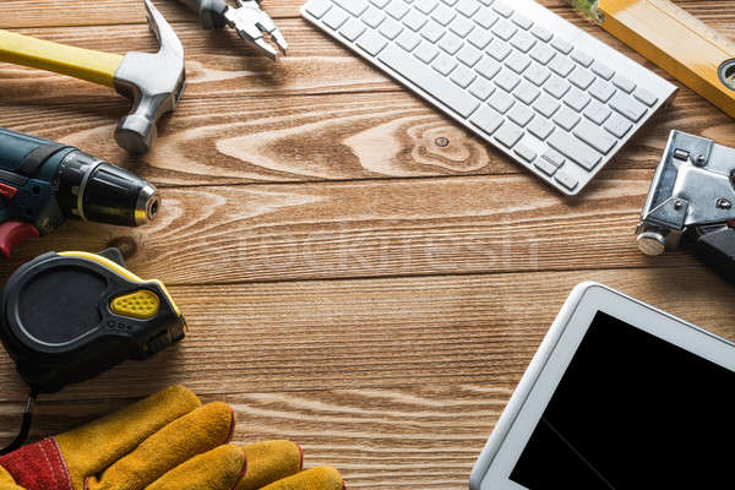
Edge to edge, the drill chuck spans 4.5 cm.
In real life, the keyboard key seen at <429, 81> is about 9.1 cm long.
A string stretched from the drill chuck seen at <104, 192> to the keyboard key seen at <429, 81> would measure 28.1 cm.
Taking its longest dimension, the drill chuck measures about 8.2 cm.
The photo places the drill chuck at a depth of 81.9 cm.
